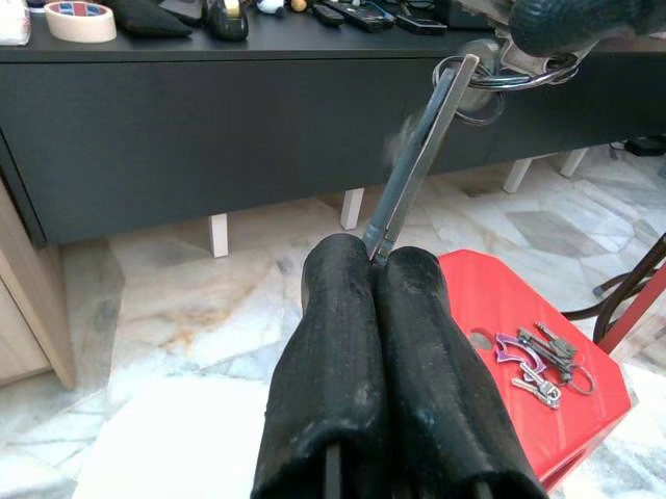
In this picture, how far from the camera is point (x=610, y=301)? Answer: The camera is 0.651 meters from point (x=610, y=301).
Could you estimate how far point (x=57, y=259) is from the camera? Answer: 0.926 meters from the camera.
What distance is point (x=626, y=224) from the camera at? Answer: Approximately 1.553 meters.
What's the depth to point (x=223, y=413)? Answer: Its depth is about 0.796 meters.
